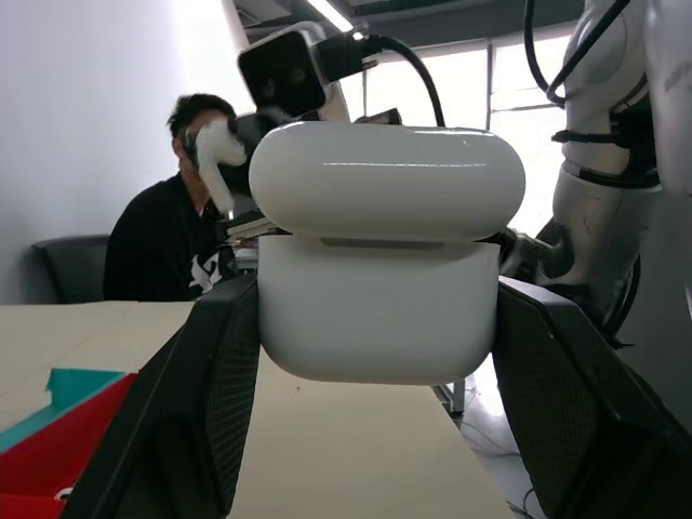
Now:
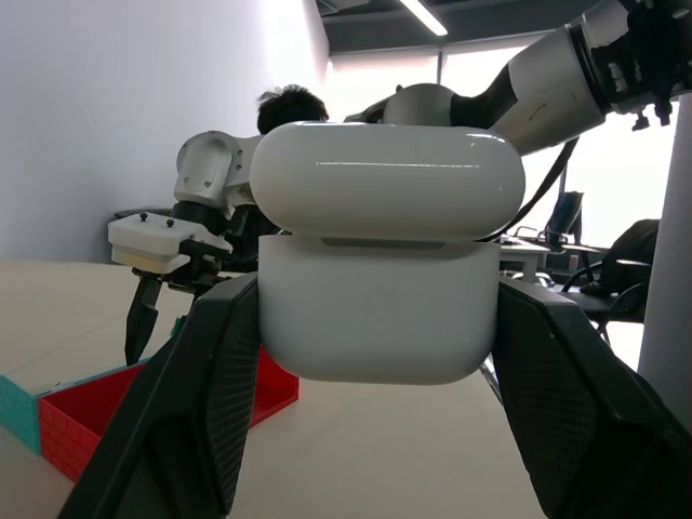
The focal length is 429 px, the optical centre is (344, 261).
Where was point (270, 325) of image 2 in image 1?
on the gripper
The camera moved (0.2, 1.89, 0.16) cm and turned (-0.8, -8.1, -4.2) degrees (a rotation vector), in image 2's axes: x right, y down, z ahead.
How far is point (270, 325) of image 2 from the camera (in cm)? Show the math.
Match in image 1: it moves with the camera, so can't triangulate
Estimated depth: about 8.8 cm
